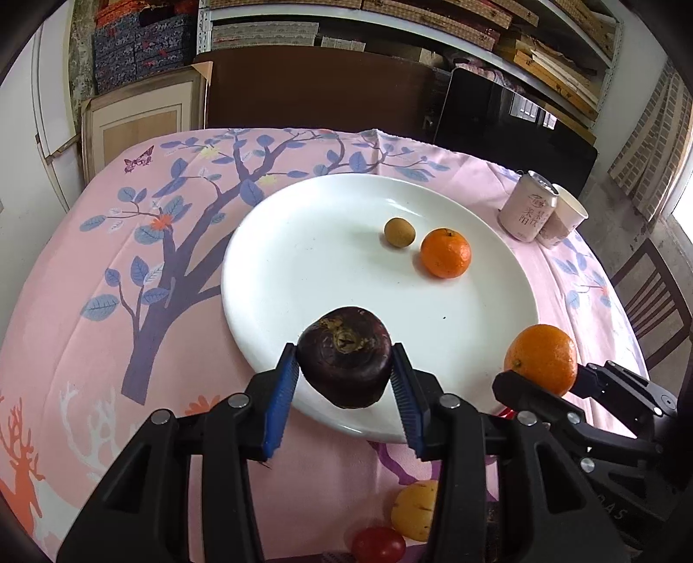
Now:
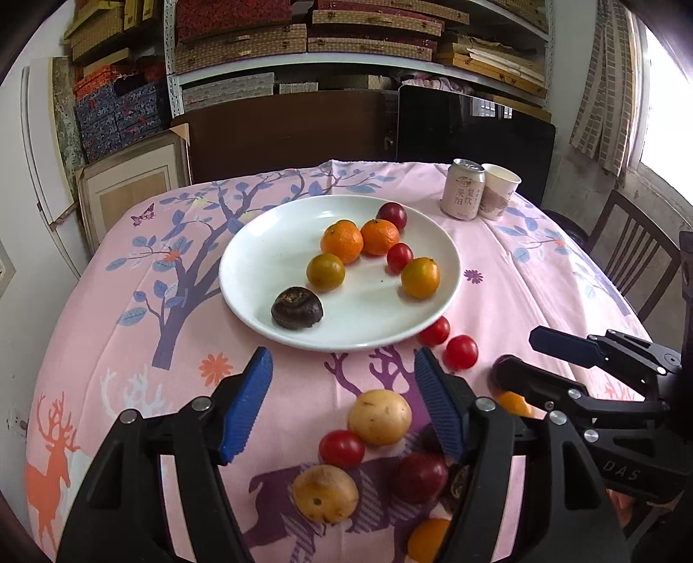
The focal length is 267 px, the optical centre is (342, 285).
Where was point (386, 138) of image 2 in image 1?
[427, 117]
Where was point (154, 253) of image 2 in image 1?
[140, 213]
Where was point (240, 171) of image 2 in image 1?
[261, 121]
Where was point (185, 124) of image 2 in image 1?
[209, 62]
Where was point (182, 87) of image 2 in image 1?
[213, 23]
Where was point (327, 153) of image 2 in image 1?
[364, 119]
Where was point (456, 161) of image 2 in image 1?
[530, 174]
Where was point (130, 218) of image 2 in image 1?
[123, 161]
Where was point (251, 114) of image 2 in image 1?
[285, 63]
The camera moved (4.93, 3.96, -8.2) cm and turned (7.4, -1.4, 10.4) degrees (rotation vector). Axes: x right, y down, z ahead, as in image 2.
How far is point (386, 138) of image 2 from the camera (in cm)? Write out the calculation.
In image 1: (427, 117)
Lens distortion: too large to triangulate
Estimated depth ≈ 100.7 cm
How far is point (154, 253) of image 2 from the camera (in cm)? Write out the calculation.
In image 1: (140, 213)
Lens distortion: too large to triangulate
Estimated depth ≈ 32.3 cm
